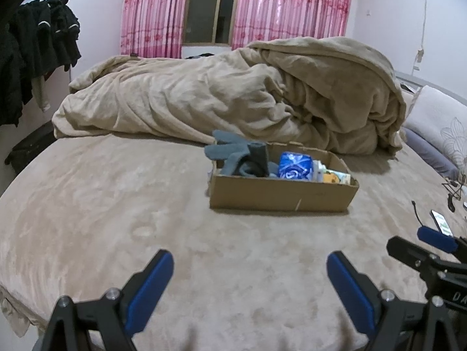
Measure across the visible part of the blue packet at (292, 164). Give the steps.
True span ≈ 5.9 cm
Edge pixels: (279, 164), (312, 166)
Apparent span = √((312 − 279)² + (166 − 164)²) = 33 px
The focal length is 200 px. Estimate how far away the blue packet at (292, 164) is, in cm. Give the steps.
Distance from the camera = focal length × true span ÷ apparent span = 200 × 5.9 ÷ 33 = 35.8 cm
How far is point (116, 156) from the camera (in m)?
0.399
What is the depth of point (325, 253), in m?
0.278
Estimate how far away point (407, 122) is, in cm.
104.6
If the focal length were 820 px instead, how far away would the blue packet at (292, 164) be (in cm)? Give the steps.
Distance from the camera = focal length × true span ÷ apparent span = 820 × 5.9 ÷ 33 = 146.6 cm
